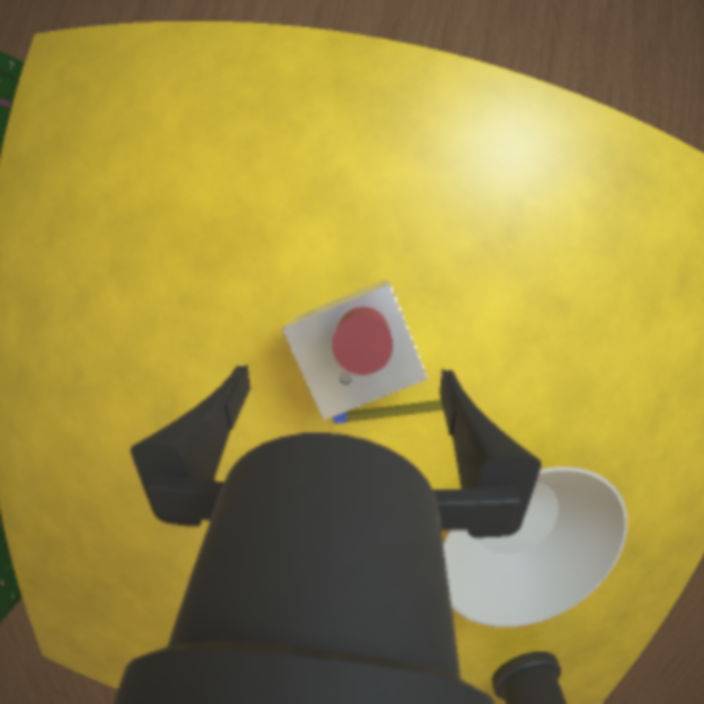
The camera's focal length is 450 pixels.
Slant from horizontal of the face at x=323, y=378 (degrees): 0°
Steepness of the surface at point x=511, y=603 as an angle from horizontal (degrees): 57°
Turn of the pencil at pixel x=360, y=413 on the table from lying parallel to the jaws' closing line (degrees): 8°
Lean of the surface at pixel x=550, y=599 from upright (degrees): 31°
